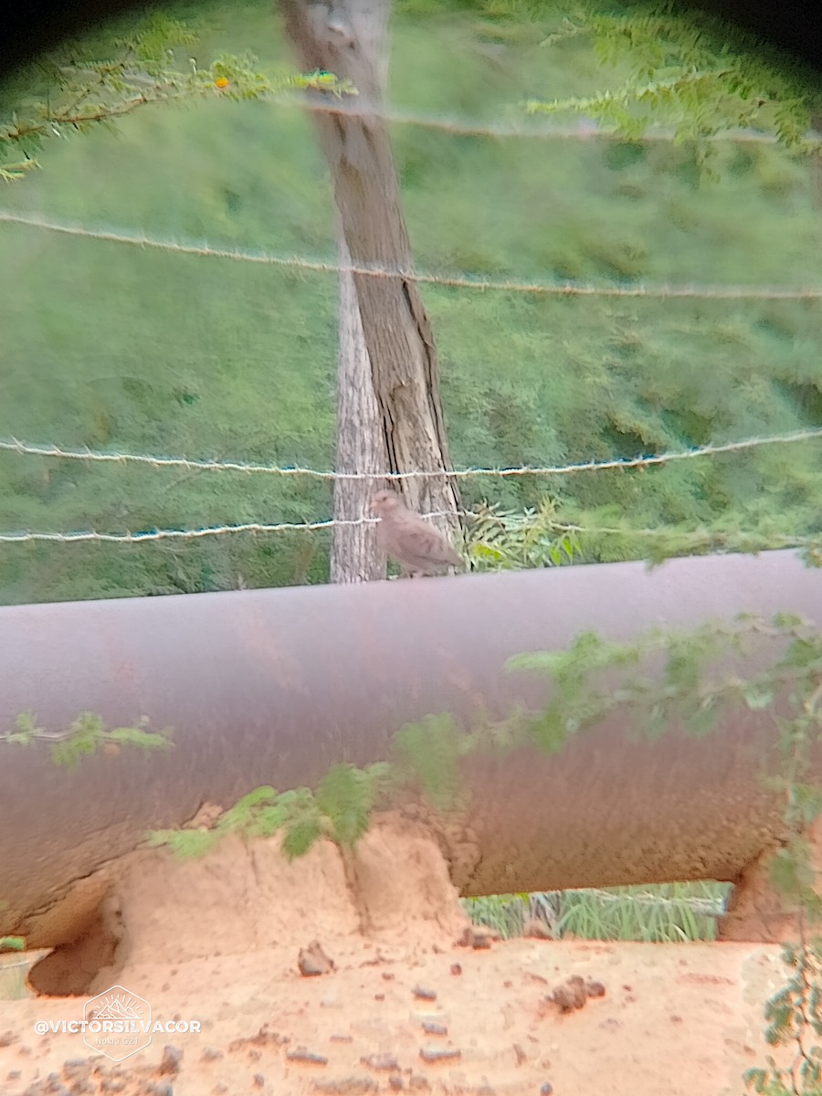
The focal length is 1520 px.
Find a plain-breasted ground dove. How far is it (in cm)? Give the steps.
Position in the image: (411, 537)
Edges: (372, 499), (446, 570)
Span in pixels = √((446 − 372)² + (570 − 499)²) = 103 px
True span ≈ 14.5 cm
Distance from the camera = focal length × true span ÷ span in pixels = 1520 × 14.5 ÷ 103 = 214.0 cm
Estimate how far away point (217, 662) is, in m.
1.591
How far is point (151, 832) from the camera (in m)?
1.583
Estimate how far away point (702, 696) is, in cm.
141.9
